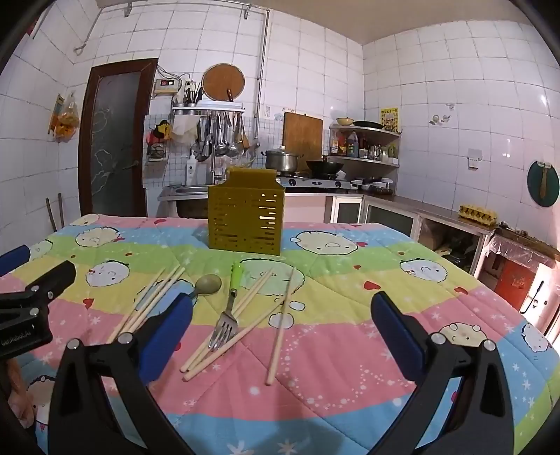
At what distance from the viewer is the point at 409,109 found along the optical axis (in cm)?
164.9

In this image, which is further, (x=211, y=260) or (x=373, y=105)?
(x=373, y=105)

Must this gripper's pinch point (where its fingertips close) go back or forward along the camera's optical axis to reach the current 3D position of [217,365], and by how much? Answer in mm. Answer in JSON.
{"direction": "forward", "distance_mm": 39}

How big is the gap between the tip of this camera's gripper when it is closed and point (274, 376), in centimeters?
10.1

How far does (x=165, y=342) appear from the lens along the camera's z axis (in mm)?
71

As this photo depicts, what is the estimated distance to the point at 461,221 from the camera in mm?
1010

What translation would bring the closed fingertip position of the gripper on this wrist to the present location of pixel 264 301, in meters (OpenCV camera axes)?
(-0.023, 0.060, 0.148)

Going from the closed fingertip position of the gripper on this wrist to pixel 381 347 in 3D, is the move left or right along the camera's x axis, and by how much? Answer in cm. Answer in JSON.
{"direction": "right", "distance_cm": 10.8}

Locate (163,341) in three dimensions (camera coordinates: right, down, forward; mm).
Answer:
(-48, 46, 70)

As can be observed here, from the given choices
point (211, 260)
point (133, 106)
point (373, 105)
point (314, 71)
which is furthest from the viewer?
point (373, 105)

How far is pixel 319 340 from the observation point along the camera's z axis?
0.209 meters

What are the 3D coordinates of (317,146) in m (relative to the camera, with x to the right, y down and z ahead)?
(0.367, -0.834, 2.029)

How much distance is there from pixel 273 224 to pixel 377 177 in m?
2.086

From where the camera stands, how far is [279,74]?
1652mm

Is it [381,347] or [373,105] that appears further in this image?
[373,105]

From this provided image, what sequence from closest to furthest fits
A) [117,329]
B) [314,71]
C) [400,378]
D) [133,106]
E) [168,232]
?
[400,378]
[117,329]
[168,232]
[133,106]
[314,71]

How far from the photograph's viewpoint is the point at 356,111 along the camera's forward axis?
2155 mm

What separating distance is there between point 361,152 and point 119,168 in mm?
2251

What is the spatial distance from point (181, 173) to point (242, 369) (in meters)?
1.710

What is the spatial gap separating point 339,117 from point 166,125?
1739 mm

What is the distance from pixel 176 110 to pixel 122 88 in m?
0.609

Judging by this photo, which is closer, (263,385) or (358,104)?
(263,385)

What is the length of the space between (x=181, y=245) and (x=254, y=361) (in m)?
0.324

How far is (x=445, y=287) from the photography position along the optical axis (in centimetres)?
27.7

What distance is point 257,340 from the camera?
207mm

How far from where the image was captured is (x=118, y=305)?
0.218 metres

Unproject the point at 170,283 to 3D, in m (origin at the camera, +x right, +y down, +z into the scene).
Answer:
(-0.167, 0.081, 0.288)
